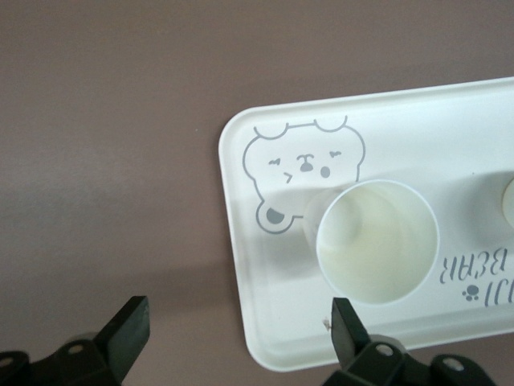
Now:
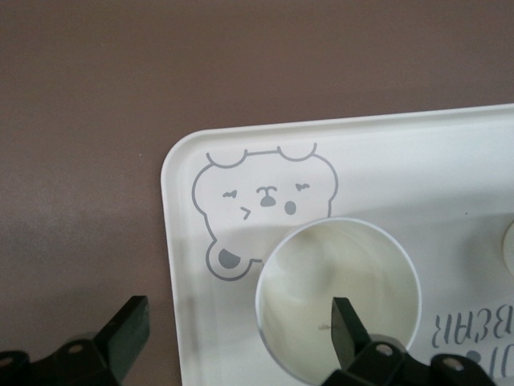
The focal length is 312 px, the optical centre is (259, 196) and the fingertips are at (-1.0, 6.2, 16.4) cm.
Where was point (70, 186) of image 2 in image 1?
[139, 159]
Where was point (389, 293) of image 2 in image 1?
[410, 238]
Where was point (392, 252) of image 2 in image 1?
[417, 207]
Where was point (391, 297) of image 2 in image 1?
[411, 241]
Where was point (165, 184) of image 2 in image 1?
[222, 155]
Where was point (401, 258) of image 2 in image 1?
[426, 211]
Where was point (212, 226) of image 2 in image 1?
[260, 189]
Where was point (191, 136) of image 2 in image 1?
[242, 113]
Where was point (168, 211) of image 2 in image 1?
[226, 177]
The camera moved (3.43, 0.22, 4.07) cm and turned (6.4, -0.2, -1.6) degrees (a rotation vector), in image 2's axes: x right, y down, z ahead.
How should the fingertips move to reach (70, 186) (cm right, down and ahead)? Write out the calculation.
Same point in image 1: (139, 159)
Lens distortion: small
With the camera's turn undone = (139, 159) rotated by (-6.4, 0.2, 1.6) degrees = (142, 191)
Parallax in x = 142 - 70 = 72 px
Pixels from centre = 142 - 259 = -117 px
Depth = (focal length * move right - pixels from centre * move ahead) / parallax = (312 * 3.43 - (-117) * 4.07) / 72 = (1070.16 - (-476.19)) / 72 = 1546.35 / 72 = 21.5 cm
Right of the camera ≈ -13.2 cm
Down from the camera ≈ -0.7 cm
Offset = (right, down, depth) - fingertips = (-13.2, -0.7, 21.5) - (-1.0, 6.2, 16.4) = (-12.2, -6.9, 5.1) cm
Is that point where the fingertips would close? no
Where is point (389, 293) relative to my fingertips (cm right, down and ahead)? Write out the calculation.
Same point in image 1: (410, 238)
Lens distortion: small
With the camera's turn undone = (410, 238) rotated by (-6.4, 0.2, 1.6) degrees = (413, 279)
Parallax in x = 413 - 389 = 24 px
Pixels from centre = 413 - 259 = 154 px
Depth = (focal length * move right - pixels from centre * move ahead) / parallax = (312 * 3.43 - 154 * 4.07) / 24 = (1070.16 - 626.78) / 24 = 443.38 / 24 = 18.5 cm
Right of the camera = (x - centre x) * depth / focal length = (389 - 259) * 18.5 / 312 = 7.7 cm
Down from the camera = (y - centre y) * depth / focal length = (293 - 196) * 18.5 / 312 = 5.8 cm
Offset = (right, down, depth) - fingertips = (7.7, 5.8, 18.5) - (-1.0, 6.2, 16.4) = (8.7, -0.4, 2.1) cm
Is that point where the fingertips would close? no
